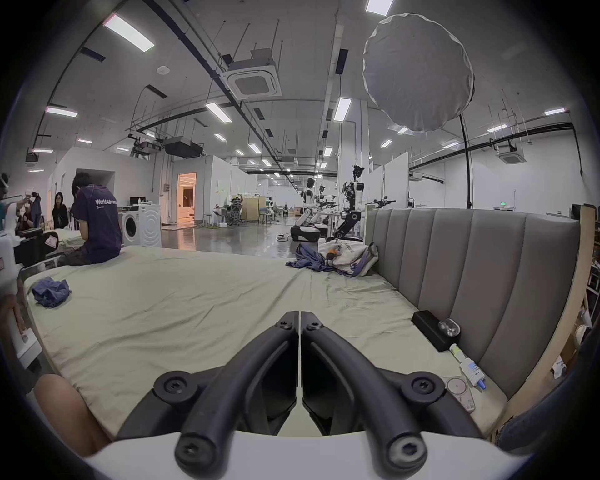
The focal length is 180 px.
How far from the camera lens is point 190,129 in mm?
5494

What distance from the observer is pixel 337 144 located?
6398 mm

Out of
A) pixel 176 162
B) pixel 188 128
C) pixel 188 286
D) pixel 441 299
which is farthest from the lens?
pixel 176 162

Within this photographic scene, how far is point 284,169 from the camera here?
7762mm

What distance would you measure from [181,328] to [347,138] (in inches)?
271.87

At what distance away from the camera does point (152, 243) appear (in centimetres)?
251.4

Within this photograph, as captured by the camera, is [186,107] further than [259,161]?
No

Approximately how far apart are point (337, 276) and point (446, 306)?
53.7cm

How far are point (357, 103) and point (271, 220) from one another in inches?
235.38

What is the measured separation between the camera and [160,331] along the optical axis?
0.326 meters

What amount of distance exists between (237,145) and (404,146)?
25.702ft

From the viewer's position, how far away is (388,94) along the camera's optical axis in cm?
83.9

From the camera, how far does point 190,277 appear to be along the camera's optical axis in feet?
2.300

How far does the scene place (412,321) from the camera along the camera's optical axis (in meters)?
0.439

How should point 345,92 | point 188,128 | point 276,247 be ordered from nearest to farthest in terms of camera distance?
point 276,247
point 345,92
point 188,128

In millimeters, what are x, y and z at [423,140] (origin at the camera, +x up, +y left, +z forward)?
(4552, -5672, 5992)

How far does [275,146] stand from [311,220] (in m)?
5.368

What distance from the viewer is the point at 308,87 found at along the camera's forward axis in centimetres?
461.4

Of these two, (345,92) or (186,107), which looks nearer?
(186,107)

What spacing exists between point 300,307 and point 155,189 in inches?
332.89

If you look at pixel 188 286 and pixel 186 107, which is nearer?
pixel 188 286

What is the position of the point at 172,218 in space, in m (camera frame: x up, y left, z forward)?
(0.941, 5.575, 6.470)

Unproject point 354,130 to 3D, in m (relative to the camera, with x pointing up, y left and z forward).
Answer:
(4.038, -2.011, 5.543)
